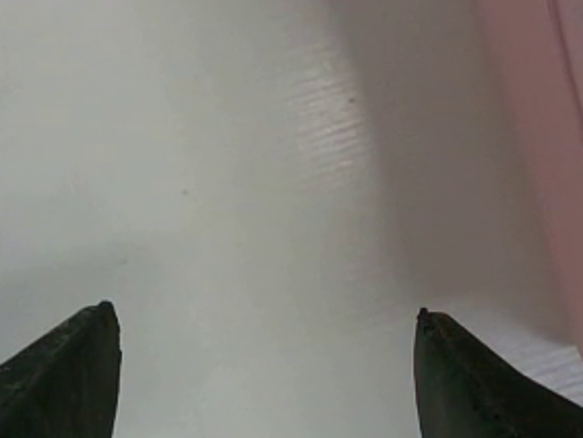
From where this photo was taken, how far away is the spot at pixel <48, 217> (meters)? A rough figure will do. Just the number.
0.29

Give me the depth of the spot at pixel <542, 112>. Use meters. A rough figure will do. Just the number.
0.27

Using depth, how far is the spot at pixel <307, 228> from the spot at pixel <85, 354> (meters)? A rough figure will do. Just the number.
0.19

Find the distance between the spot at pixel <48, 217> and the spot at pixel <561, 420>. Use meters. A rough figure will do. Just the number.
0.24

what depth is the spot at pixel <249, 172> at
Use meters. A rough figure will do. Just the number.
0.30

